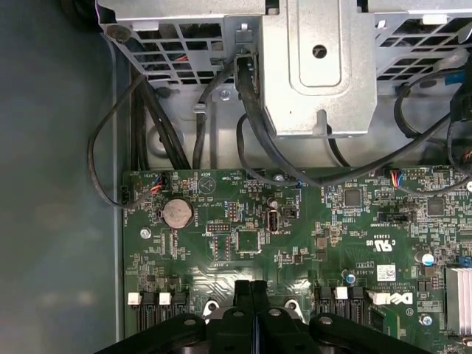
To drag the grey drive cage at (316,67) away from the coin battery at (178,214), should I pull it rightward in the picture?
Answer:
yes
Sweeping a ruler's edge bottom-to-top across the picture, which object does it meet first, the coin battery at (178,214) or the grey drive cage at (316,67)?
Answer:
the coin battery
Ranking the objects by how close they appear to the image's bottom edge, closest first, does the coin battery at (178,214) rank above the grey drive cage at (316,67)?
Answer:
yes
To stack the grey drive cage at (316,67) on top of the coin battery at (178,214), which way across the picture must the grey drive cage at (316,67) be moved, left or right?
Answer:
left
